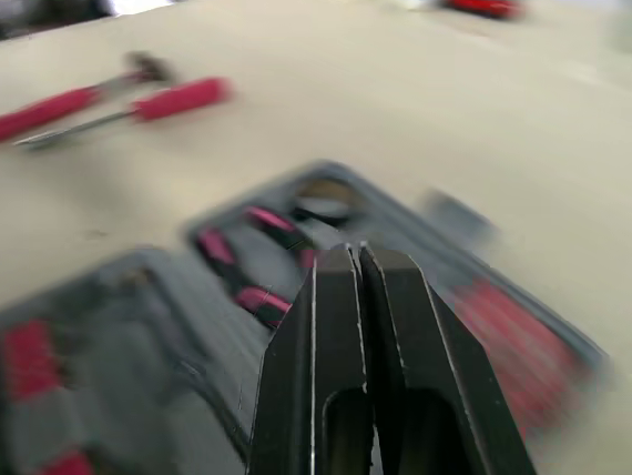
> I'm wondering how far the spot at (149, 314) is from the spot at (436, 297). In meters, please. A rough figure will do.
0.19
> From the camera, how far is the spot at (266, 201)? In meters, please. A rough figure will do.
0.27
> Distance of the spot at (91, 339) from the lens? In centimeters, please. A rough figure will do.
21
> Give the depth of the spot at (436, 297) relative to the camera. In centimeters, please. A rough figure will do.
7
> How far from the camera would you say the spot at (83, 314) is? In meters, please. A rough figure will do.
0.22
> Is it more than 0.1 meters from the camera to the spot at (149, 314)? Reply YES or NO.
YES.
